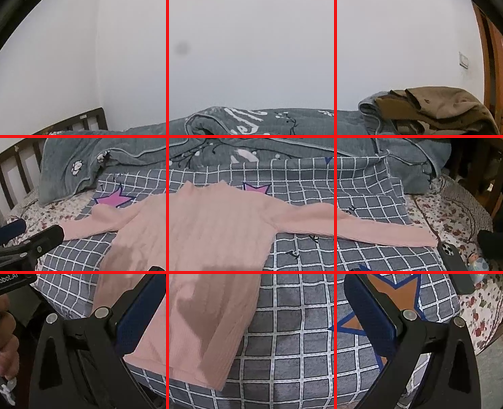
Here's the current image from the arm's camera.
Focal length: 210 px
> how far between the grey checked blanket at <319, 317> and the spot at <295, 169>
44.2 cm
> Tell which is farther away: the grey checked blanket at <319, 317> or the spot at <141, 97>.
the spot at <141, 97>
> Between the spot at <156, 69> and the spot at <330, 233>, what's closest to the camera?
the spot at <330, 233>
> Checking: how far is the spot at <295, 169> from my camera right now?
61.0 cm
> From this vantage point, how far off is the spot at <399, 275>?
28.0 cm
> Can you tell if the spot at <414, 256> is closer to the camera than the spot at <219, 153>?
yes
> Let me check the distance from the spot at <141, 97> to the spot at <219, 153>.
77.5 cm
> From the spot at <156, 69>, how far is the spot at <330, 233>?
116.0 cm
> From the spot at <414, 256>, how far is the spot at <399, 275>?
7.6 cm
